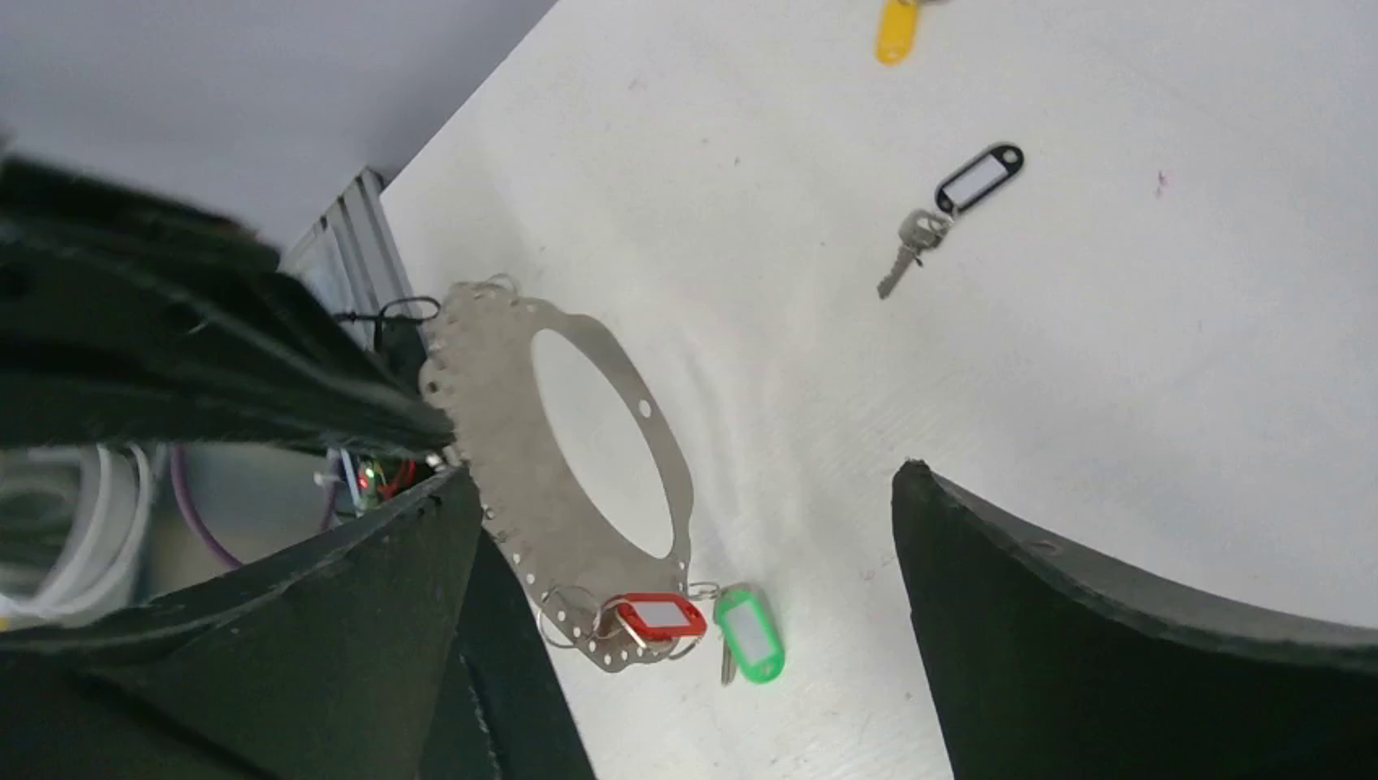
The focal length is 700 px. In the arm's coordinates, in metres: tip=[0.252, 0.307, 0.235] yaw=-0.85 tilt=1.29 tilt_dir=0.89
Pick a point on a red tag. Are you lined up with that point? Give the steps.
Red tag: at (662, 616)
Going straight down, the gripper lands at: (927, 576)
Offset right in the picture ≈ -0.088 m
Offset up in the picture ≈ -0.020 m
Picture right, in the arm's axes = (cos(yaw), sin(yaw)) = (cos(-0.85), sin(-0.85)) = (0.660, -0.751)
Picture up, in the arm's axes = (-sin(yaw), cos(yaw)) = (0.751, 0.660)
Move = offset right × picture right + offset up × picture up = -0.088 × (0.660, -0.751) + (-0.020) × (0.751, 0.660) = (-0.073, 0.053) m
Goal = tip + move = (0.252, 0.307) + (-0.073, 0.053) = (0.179, 0.360) m
Length of the move = √((-0.073)² + 0.053²) = 0.090 m
Lined up (within 0.02 m)? 0.090 ≥ 0.02, so no
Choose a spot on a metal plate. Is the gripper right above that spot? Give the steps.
Metal plate: at (576, 561)
Going straight down, the gripper lands at: (927, 576)
Offset right in the picture ≈ -0.106 m
Offset up in the picture ≈ 0.000 m
Picture right, in the arm's axes = (cos(yaw), sin(yaw)) = (cos(-0.85), sin(-0.85)) = (0.660, -0.751)
Picture up, in the arm's axes = (-sin(yaw), cos(yaw)) = (0.751, 0.660)
Move = offset right × picture right + offset up × picture up = -0.106 × (0.660, -0.751) + 0.000 × (0.751, 0.660) = (-0.070, 0.080) m
Goal = tip + move = (0.252, 0.307) + (-0.070, 0.080) = (0.182, 0.387) m
Length of the move = √((-0.070)² + 0.080²) = 0.106 m
Lined up (within 0.02 m)? 0.106 ≥ 0.02, so no
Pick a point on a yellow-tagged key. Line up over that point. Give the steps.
Yellow-tagged key: at (897, 41)
Going straight down, the gripper lands at: (927, 576)
Offset right in the picture ≈ 0.022 m (measured in the arm's xy plane; from this camera angle, the point appears left of the landing spot)
Offset up in the picture ≈ 0.311 m
Picture right, in the arm's axes = (cos(yaw), sin(yaw)) = (cos(-0.85), sin(-0.85)) = (0.660, -0.751)
Picture up, in the arm's axes = (-sin(yaw), cos(yaw)) = (0.751, 0.660)
Move = offset right × picture right + offset up × picture up = 0.022 × (0.660, -0.751) + 0.311 × (0.751, 0.660) = (0.248, 0.189) m
Goal = tip + move = (0.252, 0.307) + (0.248, 0.189) = (0.500, 0.496) m
Length of the move = √(0.248² + 0.189²) = 0.312 m
Lined up to begin with (within 0.02 m)? 0.312 ≥ 0.02, so no
